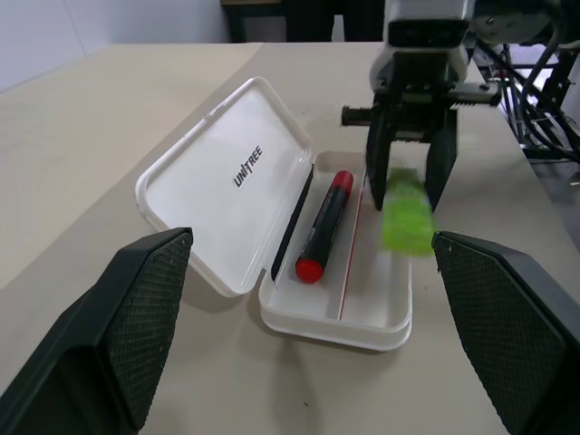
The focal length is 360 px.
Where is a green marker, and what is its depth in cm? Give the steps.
Position in the image: (408, 221)
Opposite edges: (383, 210), (431, 214)
Apparent size = √((431 - 383)² + (214 - 210)²) = 48 px
Real size ≈ 2.8 cm
Distance from the camera = focal length × real size / apparent size = 360 × 2.8 / 48 = 21.0 cm
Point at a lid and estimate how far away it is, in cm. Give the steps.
Position in the image: (230, 181)
Opposite edges: (188, 132), (284, 230)
Apparent size = √((284 - 188)² + (230 - 132)²) = 137 px
Real size ≈ 10.1 cm
Distance from the camera = focal length × real size / apparent size = 360 × 10.1 / 137 = 26.5 cm
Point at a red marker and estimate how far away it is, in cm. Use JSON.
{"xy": [314, 254], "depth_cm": 23.3}
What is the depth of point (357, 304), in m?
0.21
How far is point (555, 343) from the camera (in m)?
0.06
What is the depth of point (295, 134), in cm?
34.5
